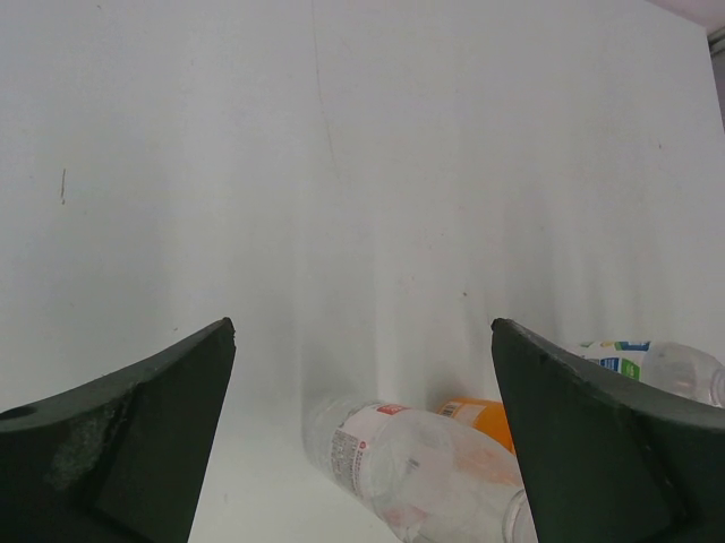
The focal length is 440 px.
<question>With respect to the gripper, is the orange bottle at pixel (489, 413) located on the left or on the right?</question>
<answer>right</answer>
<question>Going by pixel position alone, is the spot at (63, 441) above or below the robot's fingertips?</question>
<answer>below</answer>
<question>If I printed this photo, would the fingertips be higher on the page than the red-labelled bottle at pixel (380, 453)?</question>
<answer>yes</answer>
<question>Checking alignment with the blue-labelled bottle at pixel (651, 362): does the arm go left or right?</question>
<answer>right</answer>
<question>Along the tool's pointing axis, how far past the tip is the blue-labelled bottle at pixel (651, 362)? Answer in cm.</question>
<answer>7 centimeters</answer>
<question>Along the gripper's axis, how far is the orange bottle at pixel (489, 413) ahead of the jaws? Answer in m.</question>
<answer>0.05 meters</answer>
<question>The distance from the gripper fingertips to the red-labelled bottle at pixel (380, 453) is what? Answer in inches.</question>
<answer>5 inches</answer>
